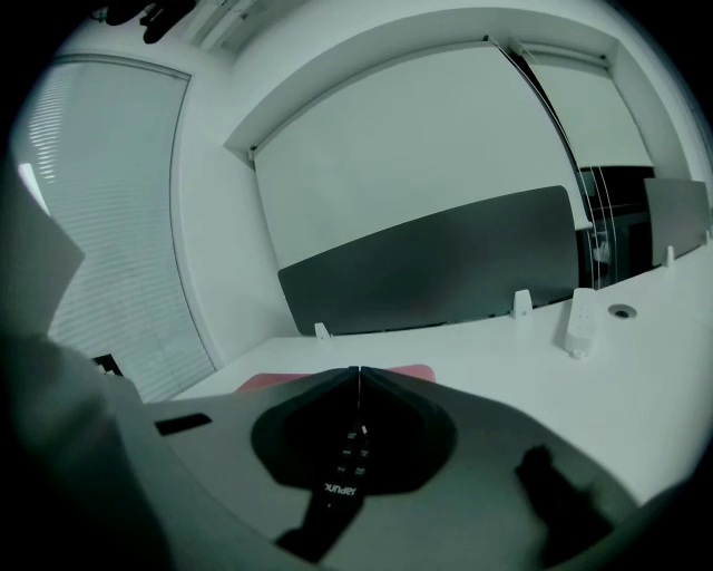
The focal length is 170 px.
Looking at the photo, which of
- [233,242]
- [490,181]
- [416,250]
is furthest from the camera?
[233,242]

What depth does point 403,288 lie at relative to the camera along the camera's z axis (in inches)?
14.53

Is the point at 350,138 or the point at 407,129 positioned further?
the point at 350,138

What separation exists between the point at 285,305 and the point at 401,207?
67.6 cm

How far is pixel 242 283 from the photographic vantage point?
2.043ft

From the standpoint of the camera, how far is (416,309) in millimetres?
372

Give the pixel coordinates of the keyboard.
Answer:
[339,468]

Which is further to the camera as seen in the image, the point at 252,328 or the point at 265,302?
the point at 265,302

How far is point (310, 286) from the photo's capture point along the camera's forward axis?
471mm

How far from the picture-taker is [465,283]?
0.31 metres

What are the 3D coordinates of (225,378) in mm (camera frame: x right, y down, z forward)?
(-400, 281, 389)

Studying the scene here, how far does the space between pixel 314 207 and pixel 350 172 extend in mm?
191

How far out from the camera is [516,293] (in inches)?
10.69

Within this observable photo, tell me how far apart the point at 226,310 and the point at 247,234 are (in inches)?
13.92

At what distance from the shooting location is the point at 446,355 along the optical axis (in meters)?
0.27

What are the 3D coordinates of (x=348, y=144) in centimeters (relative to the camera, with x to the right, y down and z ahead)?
(-3.9, -50.5, 50.4)

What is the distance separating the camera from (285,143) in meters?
0.59

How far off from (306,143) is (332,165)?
0.603ft
